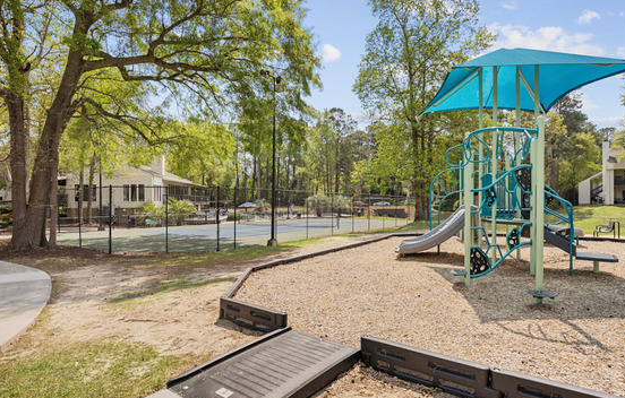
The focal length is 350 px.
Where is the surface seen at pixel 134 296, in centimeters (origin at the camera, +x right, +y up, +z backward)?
(-302, -166, -616)

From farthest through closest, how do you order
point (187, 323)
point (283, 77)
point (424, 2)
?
point (424, 2)
point (283, 77)
point (187, 323)

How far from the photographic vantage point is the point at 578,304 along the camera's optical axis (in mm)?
4686

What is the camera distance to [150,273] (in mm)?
8547

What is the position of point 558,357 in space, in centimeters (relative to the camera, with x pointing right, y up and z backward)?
(229, -148, -317)

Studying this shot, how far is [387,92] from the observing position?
71.8ft

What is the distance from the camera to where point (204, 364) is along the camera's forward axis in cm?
309

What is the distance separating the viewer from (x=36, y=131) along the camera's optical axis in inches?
689

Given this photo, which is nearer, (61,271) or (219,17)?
(61,271)

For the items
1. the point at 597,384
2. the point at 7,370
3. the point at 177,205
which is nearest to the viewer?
the point at 597,384

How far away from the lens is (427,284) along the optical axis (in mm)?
6033

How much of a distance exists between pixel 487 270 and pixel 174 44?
427 inches

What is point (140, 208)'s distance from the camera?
27538 mm

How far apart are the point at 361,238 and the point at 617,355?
11.7 metres

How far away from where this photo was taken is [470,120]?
67.7 feet

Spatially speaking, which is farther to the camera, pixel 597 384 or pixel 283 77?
pixel 283 77

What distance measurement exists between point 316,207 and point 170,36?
83.8 feet

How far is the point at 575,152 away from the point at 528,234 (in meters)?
38.7

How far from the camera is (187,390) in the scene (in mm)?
2768

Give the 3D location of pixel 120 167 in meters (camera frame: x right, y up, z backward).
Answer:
(-12.55, 2.05, -23.80)

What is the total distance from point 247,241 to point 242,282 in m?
10.0

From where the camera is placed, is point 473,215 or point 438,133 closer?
point 473,215

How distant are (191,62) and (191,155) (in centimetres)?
351
